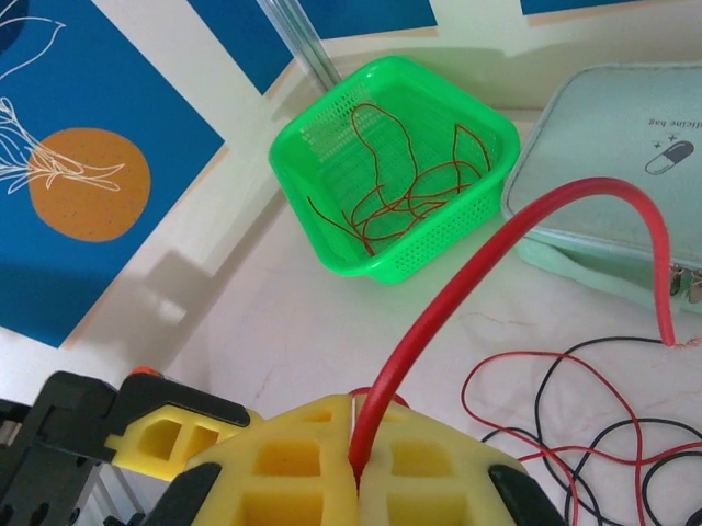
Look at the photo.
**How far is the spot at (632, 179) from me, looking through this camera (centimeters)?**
38.2 centimetres.

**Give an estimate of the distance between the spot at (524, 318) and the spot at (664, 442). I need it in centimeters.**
15.4 centimetres.

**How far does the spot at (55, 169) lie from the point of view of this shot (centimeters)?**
57.3 centimetres.

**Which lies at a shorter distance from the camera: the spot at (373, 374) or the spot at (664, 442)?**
The spot at (664, 442).

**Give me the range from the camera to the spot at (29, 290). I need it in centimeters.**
58.9 centimetres.

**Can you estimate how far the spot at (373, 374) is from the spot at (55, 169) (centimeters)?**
49.9 centimetres.

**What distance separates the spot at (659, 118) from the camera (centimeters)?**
39.6 centimetres.

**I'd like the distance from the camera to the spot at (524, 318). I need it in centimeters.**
45.1 centimetres.

